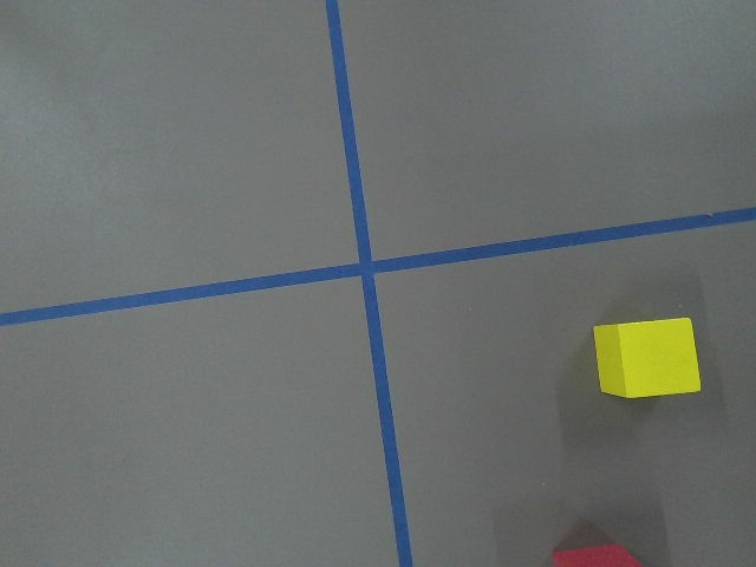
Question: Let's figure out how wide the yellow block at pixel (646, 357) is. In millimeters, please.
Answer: ~63 millimeters

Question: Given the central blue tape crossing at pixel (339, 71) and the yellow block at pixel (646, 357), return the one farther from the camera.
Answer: the central blue tape crossing

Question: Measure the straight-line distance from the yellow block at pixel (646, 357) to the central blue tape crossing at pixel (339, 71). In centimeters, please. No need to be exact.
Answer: ~31 centimeters

